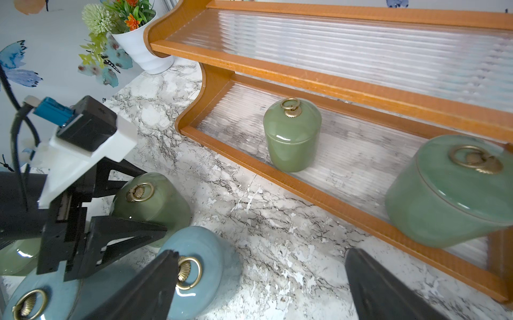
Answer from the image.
Question: Horizontal alignment with the green tea canister @ (152, 204) requires moving which way, left or right?
Answer: Measured against the claw, the green tea canister @ (152, 204) lies left.

Question: How far off is the green tea canister @ (152, 204) from whoever took this picture?
Answer: The green tea canister @ (152, 204) has a depth from the camera of 21.1cm.

